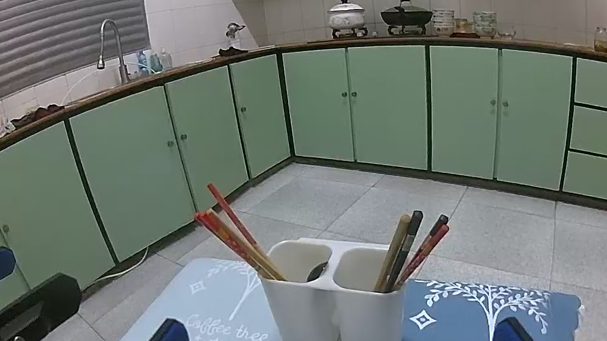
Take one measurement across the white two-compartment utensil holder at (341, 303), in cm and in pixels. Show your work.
Actual size ≈ 14.3 cm
Opposite edges: (265, 294), (403, 309)
Size in pixels = sqrt((403 - 265)^2 + (309 - 294)^2) = 139 px
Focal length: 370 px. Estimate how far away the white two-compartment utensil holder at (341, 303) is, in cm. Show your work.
Distance = focal length * actual size / size in pixels = 370 * 14.3 / 139 = 38.1 cm
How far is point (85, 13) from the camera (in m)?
1.441
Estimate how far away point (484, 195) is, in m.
1.838
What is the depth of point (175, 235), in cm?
176.9
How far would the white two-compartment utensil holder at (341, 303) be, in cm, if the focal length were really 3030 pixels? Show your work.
Distance = focal length * actual size / size in pixels = 3030 * 14.3 / 139 = 311.7 cm
